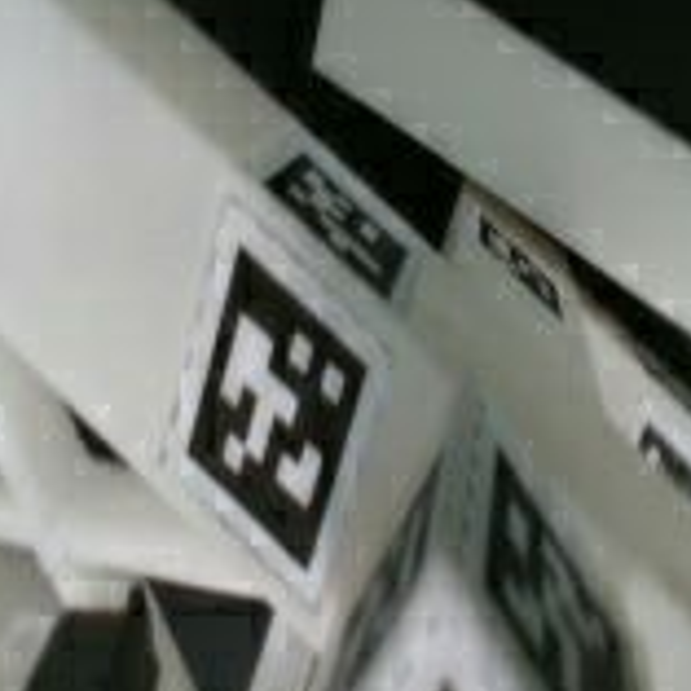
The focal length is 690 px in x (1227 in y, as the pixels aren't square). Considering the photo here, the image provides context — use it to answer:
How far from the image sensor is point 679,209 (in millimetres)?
148

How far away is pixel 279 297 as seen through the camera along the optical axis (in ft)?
0.319

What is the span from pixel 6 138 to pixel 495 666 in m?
0.081

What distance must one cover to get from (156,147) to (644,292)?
0.108m

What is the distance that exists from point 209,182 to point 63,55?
0.023m

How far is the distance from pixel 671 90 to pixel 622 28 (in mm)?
15

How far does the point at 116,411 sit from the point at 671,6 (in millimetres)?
134

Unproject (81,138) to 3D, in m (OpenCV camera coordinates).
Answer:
(-0.037, -0.016, 0.101)

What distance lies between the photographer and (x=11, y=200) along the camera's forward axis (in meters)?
0.105

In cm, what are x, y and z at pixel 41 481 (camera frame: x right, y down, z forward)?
(-5.1, 1.3, 12.3)

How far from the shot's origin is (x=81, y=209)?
10.2 cm

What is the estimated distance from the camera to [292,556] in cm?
10.2

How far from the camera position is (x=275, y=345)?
98 millimetres

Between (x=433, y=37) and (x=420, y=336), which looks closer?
(x=420, y=336)

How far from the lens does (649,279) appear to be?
0.151 metres

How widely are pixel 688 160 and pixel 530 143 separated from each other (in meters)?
0.034

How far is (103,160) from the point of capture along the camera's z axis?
0.330 feet

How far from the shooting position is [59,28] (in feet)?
0.326

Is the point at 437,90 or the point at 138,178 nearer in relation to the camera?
the point at 138,178

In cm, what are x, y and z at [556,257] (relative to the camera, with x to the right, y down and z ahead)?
(5.0, -1.2, 16.1)

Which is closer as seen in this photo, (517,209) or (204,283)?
(204,283)
